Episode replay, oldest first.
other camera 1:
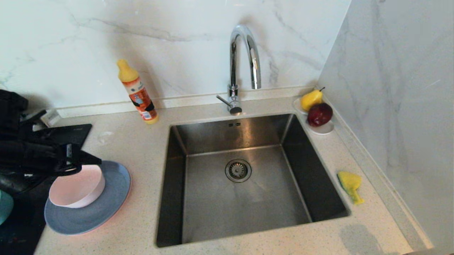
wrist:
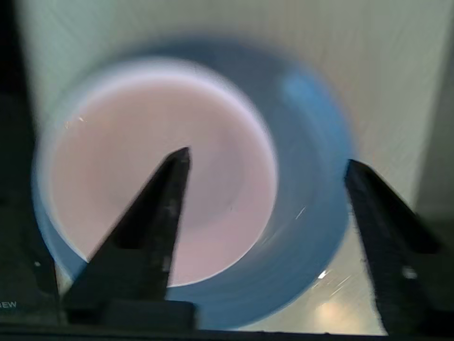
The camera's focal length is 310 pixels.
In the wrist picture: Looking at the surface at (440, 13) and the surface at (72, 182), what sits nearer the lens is the surface at (72, 182).
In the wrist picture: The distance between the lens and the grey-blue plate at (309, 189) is 23.4 centimeters.
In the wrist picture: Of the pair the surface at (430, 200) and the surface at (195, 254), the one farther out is the surface at (430, 200).
